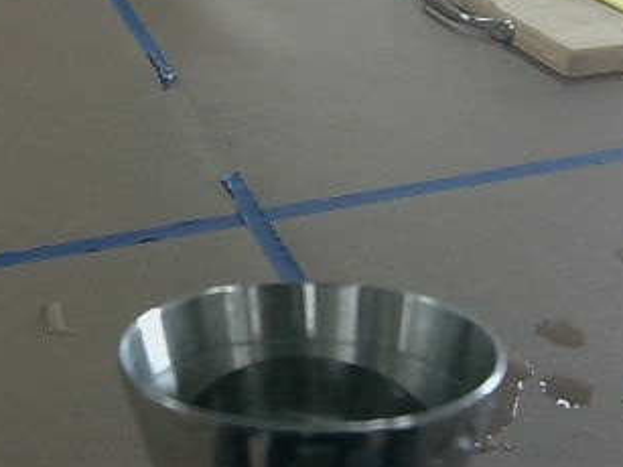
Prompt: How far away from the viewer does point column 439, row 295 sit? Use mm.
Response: It's roughly 358 mm from the lens.

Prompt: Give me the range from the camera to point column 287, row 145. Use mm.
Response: Somewhere near 461 mm.

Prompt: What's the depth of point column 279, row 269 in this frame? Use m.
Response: It's roughly 0.369 m from the lens.

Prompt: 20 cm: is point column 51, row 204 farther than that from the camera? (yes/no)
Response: yes

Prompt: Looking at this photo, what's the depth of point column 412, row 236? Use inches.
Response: 15.4 in or so.

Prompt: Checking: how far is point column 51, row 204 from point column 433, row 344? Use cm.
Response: Roughly 25.3 cm.

